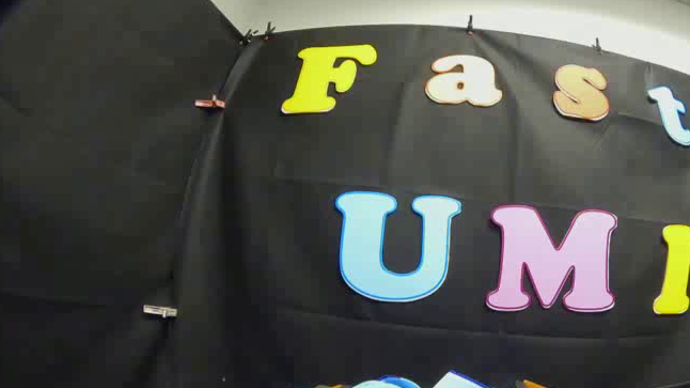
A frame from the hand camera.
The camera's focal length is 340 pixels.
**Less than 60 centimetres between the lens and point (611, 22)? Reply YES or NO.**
NO.

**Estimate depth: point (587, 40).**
Roughly 97.4 centimetres.

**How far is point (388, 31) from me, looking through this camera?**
Roughly 115.3 centimetres.

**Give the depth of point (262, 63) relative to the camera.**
Roughly 123.0 centimetres.

